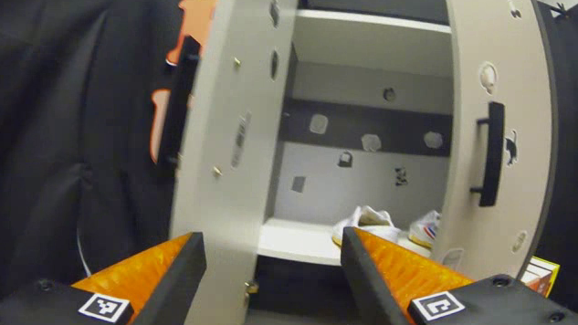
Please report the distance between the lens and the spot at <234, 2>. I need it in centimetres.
About 18.7 cm
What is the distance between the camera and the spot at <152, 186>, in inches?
About 37.9 in
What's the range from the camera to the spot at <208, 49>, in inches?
About 7.3 in
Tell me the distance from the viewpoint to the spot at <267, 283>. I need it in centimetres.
About 67.0 cm
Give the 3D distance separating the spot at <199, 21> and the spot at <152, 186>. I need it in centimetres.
About 70.7 cm
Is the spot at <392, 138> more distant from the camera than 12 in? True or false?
True
